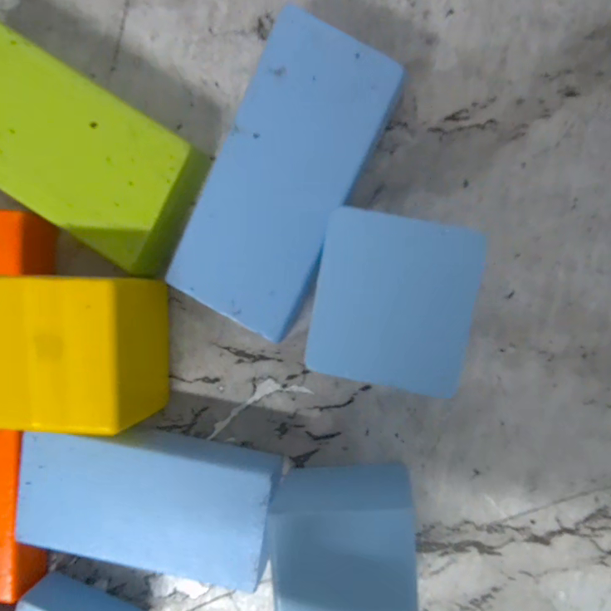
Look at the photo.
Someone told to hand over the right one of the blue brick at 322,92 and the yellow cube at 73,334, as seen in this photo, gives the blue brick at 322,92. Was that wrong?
No
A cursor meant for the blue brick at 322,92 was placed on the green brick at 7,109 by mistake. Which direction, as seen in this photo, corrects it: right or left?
Right
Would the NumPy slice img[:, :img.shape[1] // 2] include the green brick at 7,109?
Yes
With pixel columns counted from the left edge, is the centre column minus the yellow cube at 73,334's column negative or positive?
Positive
